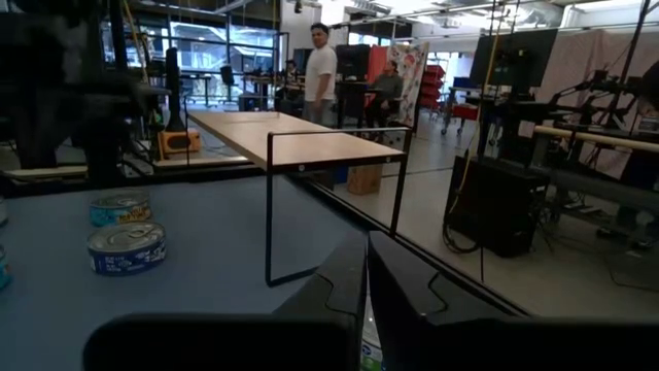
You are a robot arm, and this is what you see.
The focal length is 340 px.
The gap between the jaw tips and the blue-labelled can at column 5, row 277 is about 444 millimetres.
